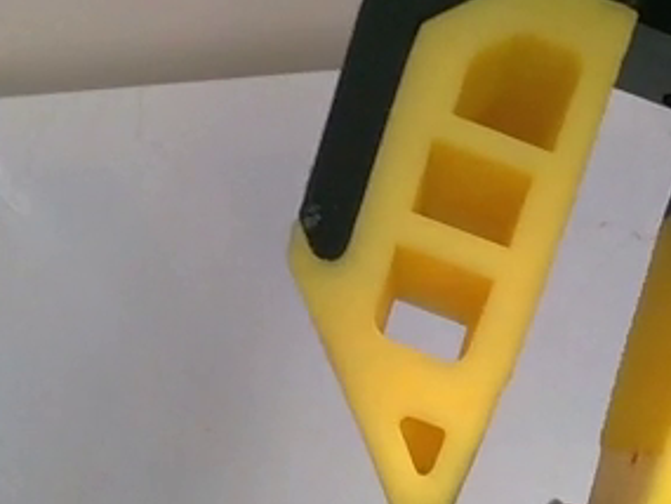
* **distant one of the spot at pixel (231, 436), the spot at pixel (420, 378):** The spot at pixel (231, 436)
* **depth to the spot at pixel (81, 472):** 58 cm
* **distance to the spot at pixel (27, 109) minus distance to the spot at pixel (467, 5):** 75 cm
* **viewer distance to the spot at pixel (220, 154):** 74 cm
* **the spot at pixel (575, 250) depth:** 59 cm
